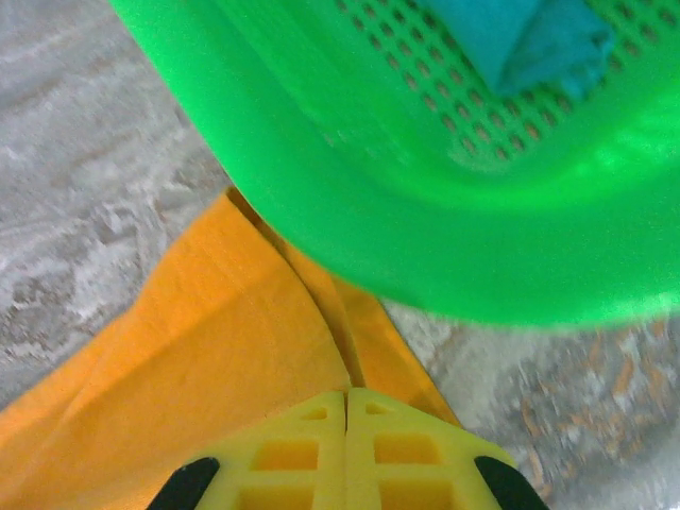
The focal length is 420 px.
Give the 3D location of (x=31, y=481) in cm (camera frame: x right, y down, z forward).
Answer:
(-16.4, 12.0, 21.7)

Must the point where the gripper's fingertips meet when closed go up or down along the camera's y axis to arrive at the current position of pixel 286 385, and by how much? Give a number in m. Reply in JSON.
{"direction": "down", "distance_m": 0.020}

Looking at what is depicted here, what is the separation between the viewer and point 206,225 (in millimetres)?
194

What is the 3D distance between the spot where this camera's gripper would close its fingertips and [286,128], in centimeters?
6.8

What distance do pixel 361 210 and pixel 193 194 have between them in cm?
14.0

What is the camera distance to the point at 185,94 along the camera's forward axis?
9.7 cm

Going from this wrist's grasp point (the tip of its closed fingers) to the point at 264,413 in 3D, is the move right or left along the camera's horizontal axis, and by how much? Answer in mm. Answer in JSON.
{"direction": "left", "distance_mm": 35}

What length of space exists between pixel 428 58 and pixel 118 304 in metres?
0.19

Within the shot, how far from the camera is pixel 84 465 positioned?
211mm

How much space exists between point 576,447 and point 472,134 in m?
0.12

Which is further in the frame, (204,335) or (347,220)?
(204,335)

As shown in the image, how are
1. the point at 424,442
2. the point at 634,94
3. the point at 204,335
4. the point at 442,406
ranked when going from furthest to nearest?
the point at 204,335 → the point at 442,406 → the point at 634,94 → the point at 424,442

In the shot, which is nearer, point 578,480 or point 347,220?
point 347,220

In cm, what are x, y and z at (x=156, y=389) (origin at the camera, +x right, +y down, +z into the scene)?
(-8.9, 6.5, 20.0)

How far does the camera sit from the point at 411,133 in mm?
158

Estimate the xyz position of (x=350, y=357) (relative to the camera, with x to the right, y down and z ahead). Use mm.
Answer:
(4, 42, 171)

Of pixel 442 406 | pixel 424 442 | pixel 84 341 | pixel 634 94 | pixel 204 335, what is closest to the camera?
pixel 424 442

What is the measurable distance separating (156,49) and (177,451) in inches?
6.85

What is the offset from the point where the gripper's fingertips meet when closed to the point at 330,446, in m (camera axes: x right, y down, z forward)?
(-0.003, -0.004, -0.026)

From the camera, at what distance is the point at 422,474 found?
0.196 ft

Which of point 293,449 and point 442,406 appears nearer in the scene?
point 293,449

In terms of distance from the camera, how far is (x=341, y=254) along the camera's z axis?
79 millimetres

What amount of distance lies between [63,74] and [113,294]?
0.426 ft

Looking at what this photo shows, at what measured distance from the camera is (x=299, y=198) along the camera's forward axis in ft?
0.29

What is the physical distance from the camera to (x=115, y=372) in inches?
8.14

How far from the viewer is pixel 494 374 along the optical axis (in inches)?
6.09
